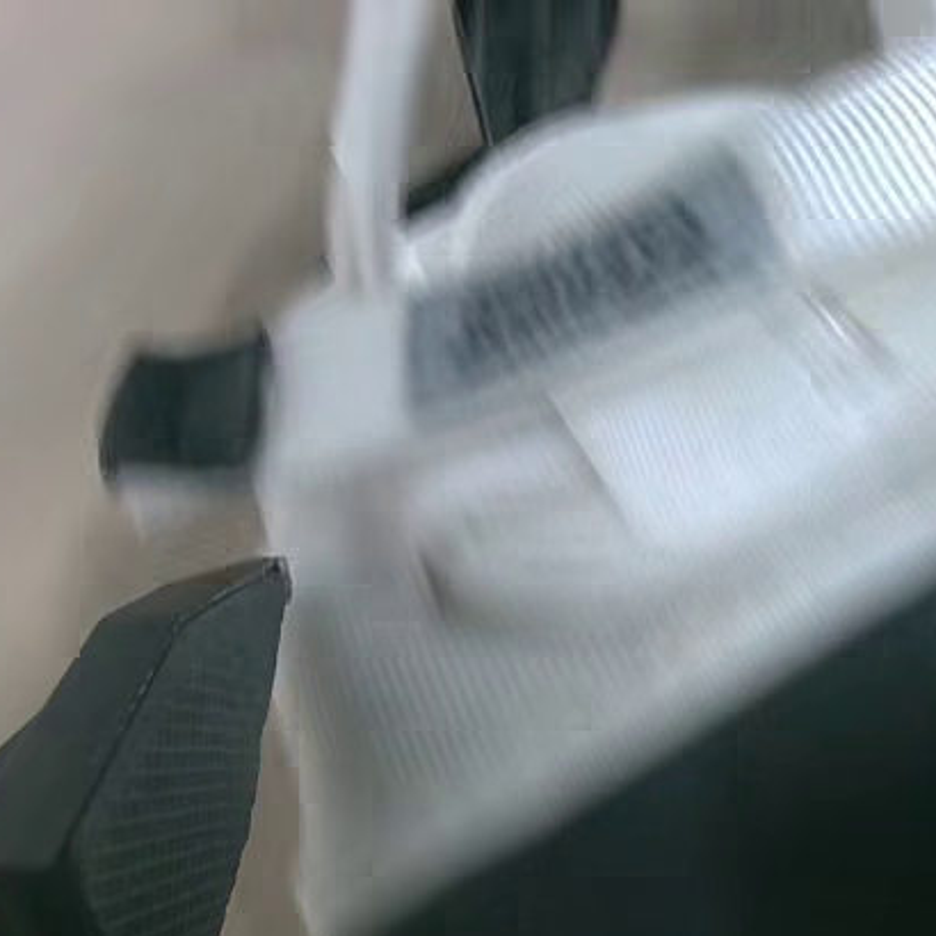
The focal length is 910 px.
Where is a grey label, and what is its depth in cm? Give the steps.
Pixel: (697, 238)
Opposite edges: (410, 360), (759, 206)
Span in the image = sqrt((759 - 410)^2 + (360 - 206)^2) = 381 px
True span: about 4.2 cm
Depth = focal length * true span / span in the image = 910 * 4.2 / 381 = 10.0 cm
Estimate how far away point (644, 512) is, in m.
0.098
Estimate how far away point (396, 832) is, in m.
0.096
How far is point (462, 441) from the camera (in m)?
0.102
